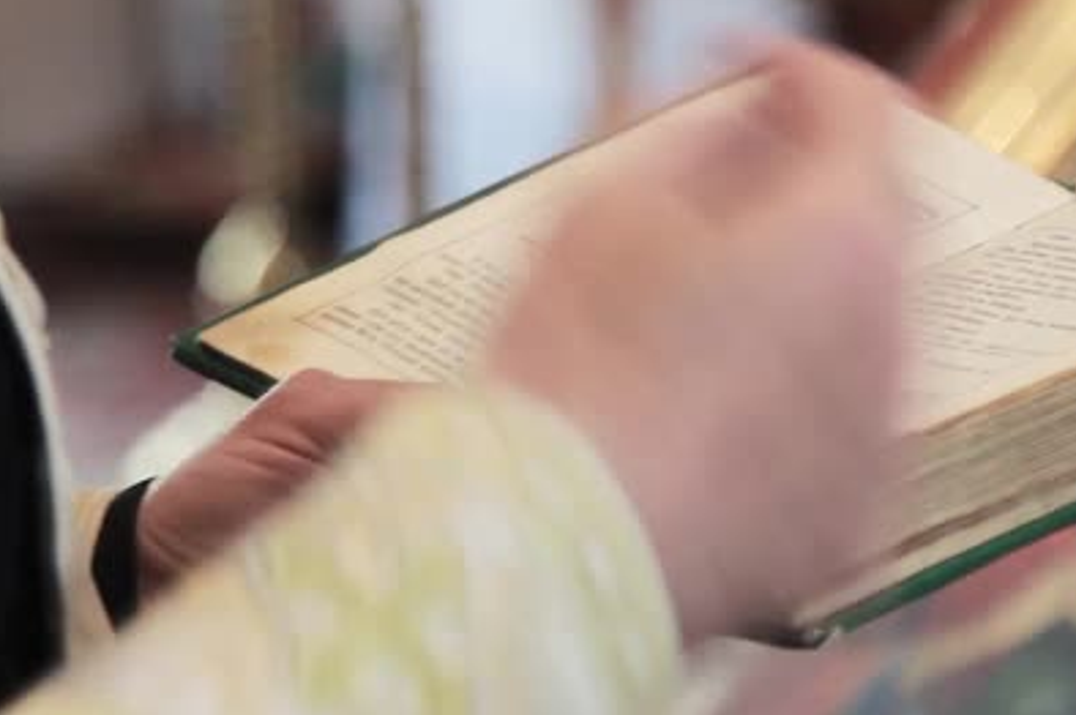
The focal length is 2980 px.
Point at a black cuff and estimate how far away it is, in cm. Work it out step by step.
Pixel: (118, 555)
Edges: (116, 629), (129, 487)
Size in pixels = sqrt((129 - 116)^2 + (629 - 487)^2) = 143 px
Physical size ≈ 3.5 cm
Distance from the camera = focal length * physical size / size in pixels = 2980 * 3.5 / 143 = 72.9 cm
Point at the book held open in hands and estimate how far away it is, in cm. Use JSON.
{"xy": [998, 342], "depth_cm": 71.7}
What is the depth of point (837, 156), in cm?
58.7
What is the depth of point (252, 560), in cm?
55.3
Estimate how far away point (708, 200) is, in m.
0.583
